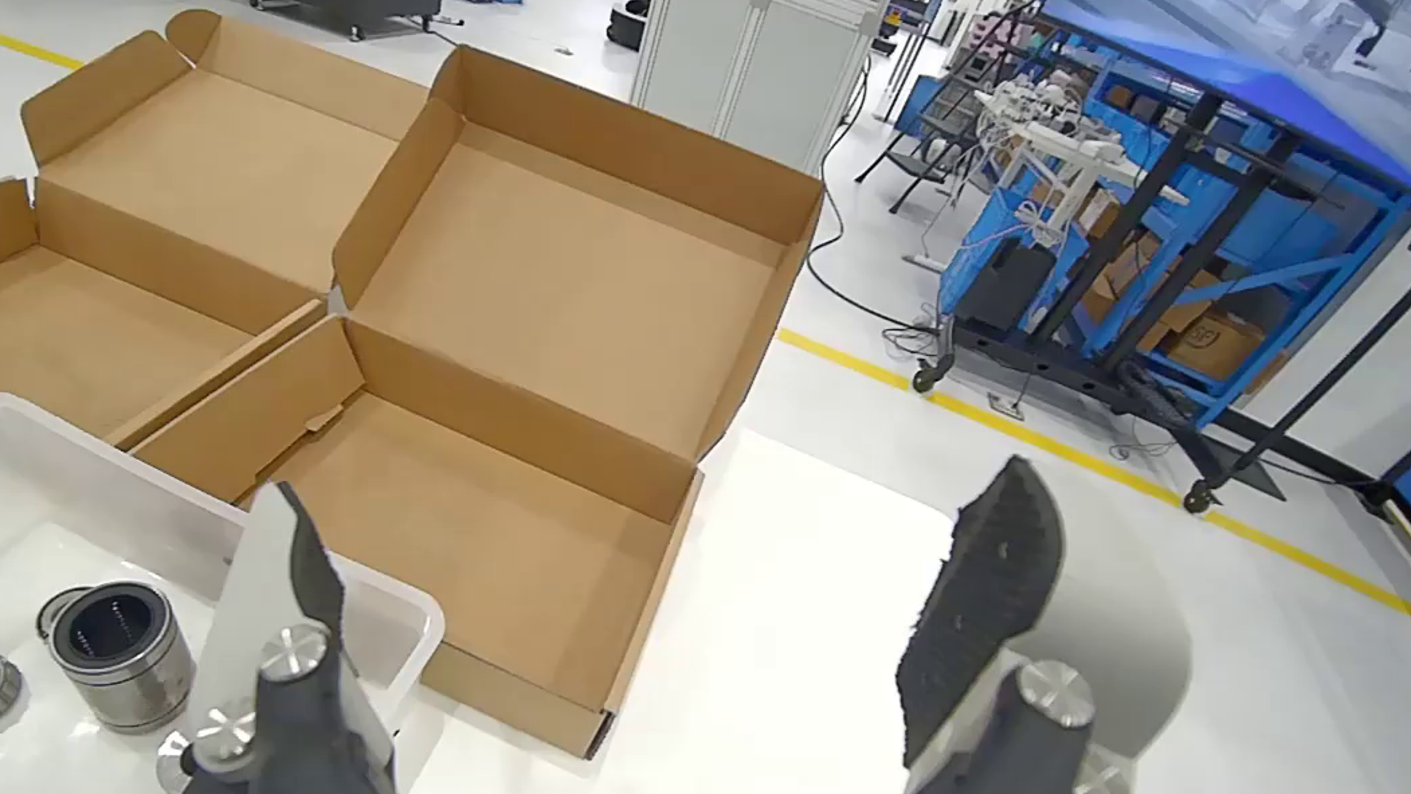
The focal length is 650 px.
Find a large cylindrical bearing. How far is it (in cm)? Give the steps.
Location: (116, 640)
Endpoints: (79, 691), (175, 620)
Span in the image = √((175 − 79)² + (691 − 620)²) = 119 px
Physical span ≈ 5.4 cm
Depth = focal length × physical span / span in the image = 650 × 5.4 / 119 = 29.5 cm
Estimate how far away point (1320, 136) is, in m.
1.523
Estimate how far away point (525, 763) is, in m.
0.370
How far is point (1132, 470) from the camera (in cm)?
203.8
